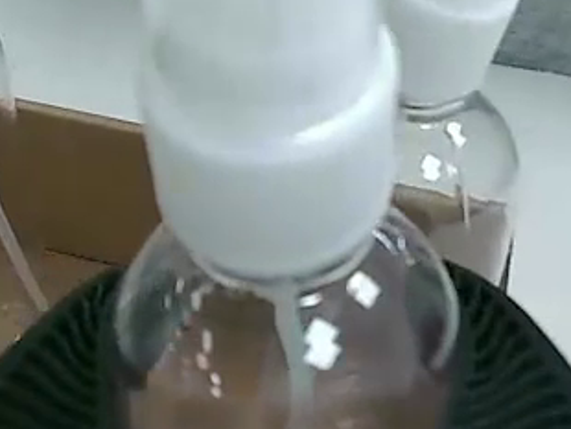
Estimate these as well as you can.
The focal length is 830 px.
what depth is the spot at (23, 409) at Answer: The camera is 9.5cm from the spot at (23, 409).
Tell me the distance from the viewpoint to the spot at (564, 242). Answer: Close to 28.3cm.
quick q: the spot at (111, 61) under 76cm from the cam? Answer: yep
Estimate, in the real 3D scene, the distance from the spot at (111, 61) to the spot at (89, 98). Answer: Estimated: 3.0cm.
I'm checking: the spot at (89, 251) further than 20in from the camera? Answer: nope
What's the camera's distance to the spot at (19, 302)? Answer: The camera is 24.3cm from the spot at (19, 302).
